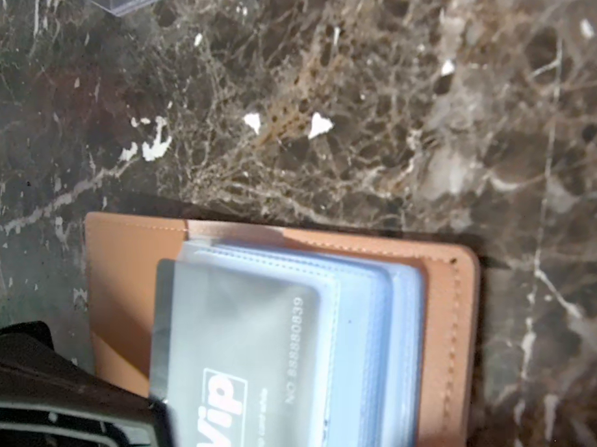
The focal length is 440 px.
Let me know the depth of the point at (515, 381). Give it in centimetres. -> 8.1 cm
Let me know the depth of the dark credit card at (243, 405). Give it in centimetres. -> 11.4 cm
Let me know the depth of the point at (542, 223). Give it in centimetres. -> 7.8 cm
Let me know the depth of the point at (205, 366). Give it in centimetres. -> 12.4 cm
